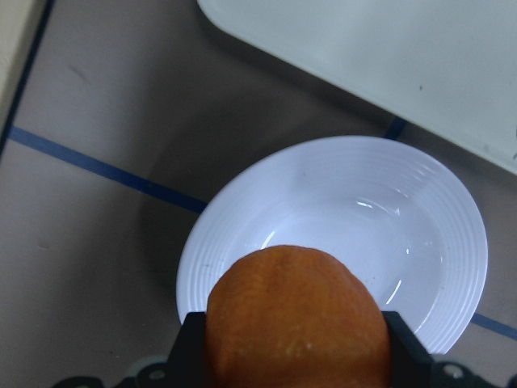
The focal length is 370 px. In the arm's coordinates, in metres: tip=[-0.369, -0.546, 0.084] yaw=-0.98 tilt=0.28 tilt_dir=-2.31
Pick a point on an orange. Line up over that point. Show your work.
Orange: pixel (293, 321)
Spot straight below the gripper: (269, 228)
Error right in the image ~ -0.003 m
Error up in the image ~ 0.030 m, ignoring height (the point only appears below the landing spot because of the viewpoint)
Image right, in the arm's axes = (cos(yaw), sin(yaw)) = (cos(-0.98), sin(-0.98)) = (0.557, -0.830)
Image up, in the arm's axes = (-sin(yaw), cos(yaw)) = (0.830, 0.557)
Move = error right * image right + error up * image up = -0.003 * (0.557, -0.830) + 0.030 * (0.830, 0.557) = (0.023, 0.019) m
Target = tip + move = (-0.369, -0.546) + (0.023, 0.019) = (-0.346, -0.527) m
Distance to move = sqrt(0.023**2 + 0.019**2) = 0.030 m
Lined up before the move (within 0.02 m)? 0.030 >= 0.02, so no
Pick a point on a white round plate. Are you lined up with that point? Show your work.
White round plate: pixel (370, 201)
Spot straight below the gripper: (269, 228)
Error right in the image ~ 0.071 m
Error up in the image ~ 0.013 m
Image right, in the arm's axes = (cos(yaw), sin(yaw)) = (cos(-0.98), sin(-0.98)) = (0.557, -0.830)
Image up, in the arm's axes = (-sin(yaw), cos(yaw)) = (0.830, 0.557)
Move = error right * image right + error up * image up = 0.071 * (0.557, -0.830) + 0.013 * (0.830, 0.557) = (0.050, -0.052) m
Target = tip + move = (-0.369, -0.546) + (0.050, -0.052) = (-0.319, -0.598) m
Distance to move = sqrt(0.050**2 + (-0.052)**2) = 0.072 m
Lined up (within 0.02 m)? 0.072 >= 0.02, so no
